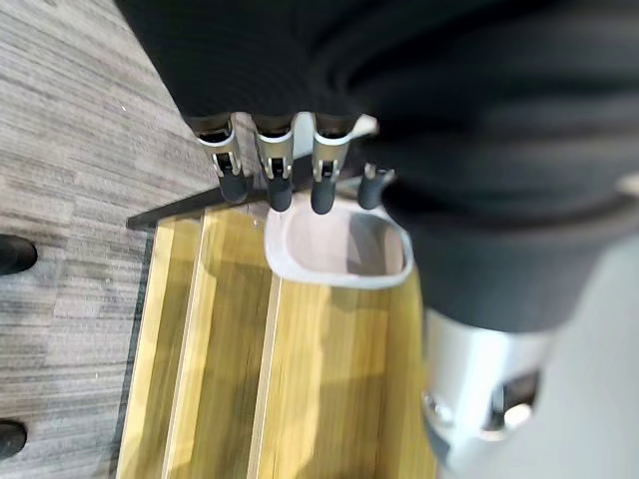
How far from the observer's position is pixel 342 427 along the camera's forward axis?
0.397m

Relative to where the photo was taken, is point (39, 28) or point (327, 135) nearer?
point (327, 135)

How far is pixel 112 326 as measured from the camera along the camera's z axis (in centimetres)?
59.0

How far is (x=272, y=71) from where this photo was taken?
0.208 feet

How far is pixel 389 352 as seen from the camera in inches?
17.56

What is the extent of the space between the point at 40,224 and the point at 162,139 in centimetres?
26.4

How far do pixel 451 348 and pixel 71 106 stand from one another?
2.369 ft

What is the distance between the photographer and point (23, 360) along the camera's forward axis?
504mm

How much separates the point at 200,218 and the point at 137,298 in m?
0.299

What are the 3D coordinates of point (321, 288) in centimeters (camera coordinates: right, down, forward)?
(-0.5, 3.6, 35.5)

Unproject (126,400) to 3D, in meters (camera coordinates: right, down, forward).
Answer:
(-0.391, 0.281, 0.608)

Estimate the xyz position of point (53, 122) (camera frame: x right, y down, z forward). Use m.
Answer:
(-0.463, -0.230, 0.524)

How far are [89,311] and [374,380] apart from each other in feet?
1.705

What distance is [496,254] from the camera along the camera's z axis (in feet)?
0.199

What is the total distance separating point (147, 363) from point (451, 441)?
57.7cm

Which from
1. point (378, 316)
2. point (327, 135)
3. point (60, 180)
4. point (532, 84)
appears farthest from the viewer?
point (60, 180)

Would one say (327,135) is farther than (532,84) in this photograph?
Yes

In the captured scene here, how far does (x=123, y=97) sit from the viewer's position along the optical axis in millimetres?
592

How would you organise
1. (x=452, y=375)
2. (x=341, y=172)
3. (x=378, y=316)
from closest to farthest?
(x=452, y=375), (x=341, y=172), (x=378, y=316)

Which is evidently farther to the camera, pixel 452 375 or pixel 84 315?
pixel 84 315

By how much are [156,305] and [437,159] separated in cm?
60.8

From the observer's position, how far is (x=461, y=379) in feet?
0.282

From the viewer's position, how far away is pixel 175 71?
0.221 ft
